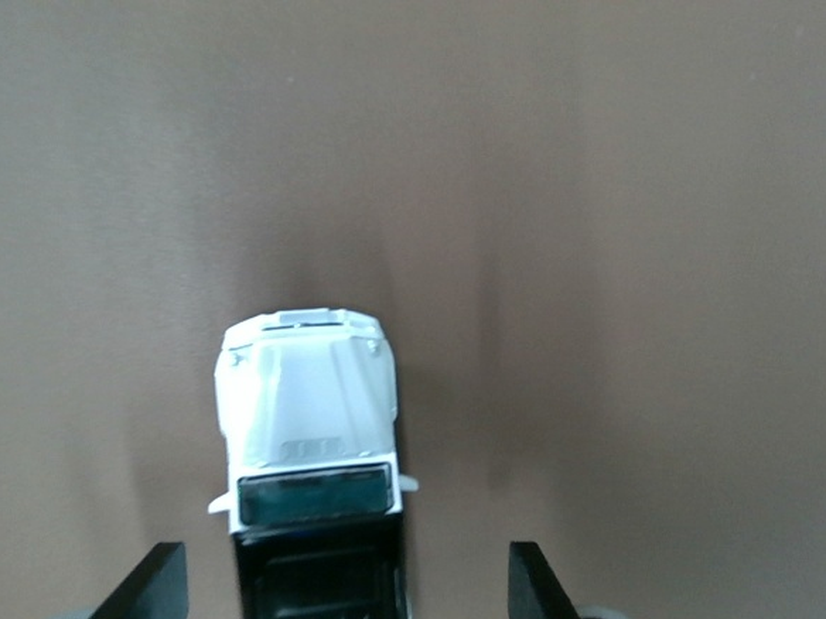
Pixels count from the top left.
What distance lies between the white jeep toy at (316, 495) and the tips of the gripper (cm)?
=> 3
